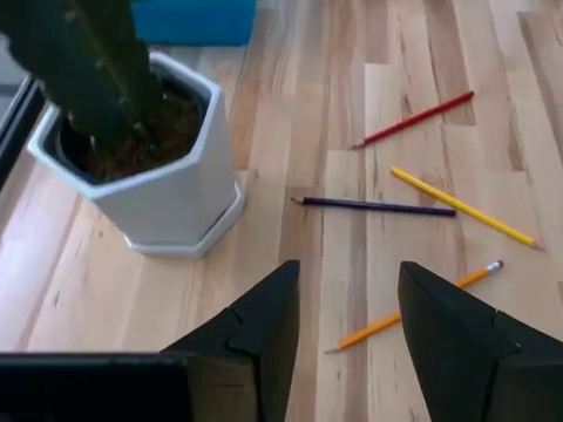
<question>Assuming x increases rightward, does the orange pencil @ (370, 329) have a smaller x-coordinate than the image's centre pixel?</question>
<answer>No</answer>
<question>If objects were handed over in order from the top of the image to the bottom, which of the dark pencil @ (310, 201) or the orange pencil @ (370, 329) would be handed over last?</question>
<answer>The orange pencil</answer>
